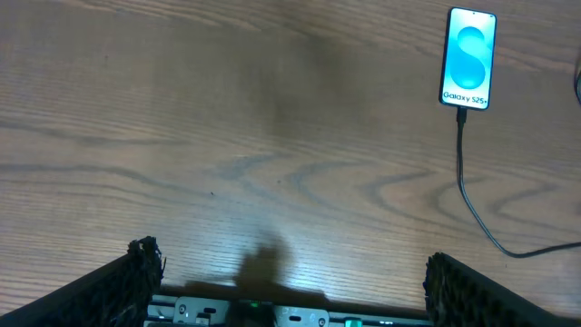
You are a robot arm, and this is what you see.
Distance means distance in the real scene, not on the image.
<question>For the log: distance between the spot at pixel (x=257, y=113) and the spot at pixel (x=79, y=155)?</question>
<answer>0.256 m</answer>
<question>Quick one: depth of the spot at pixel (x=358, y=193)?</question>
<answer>0.426 m</answer>
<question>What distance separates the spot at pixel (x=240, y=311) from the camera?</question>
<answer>0.381 m</answer>
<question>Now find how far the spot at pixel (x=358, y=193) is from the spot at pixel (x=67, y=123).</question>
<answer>0.424 m</answer>
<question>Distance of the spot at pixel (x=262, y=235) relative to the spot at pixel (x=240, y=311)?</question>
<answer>0.100 m</answer>
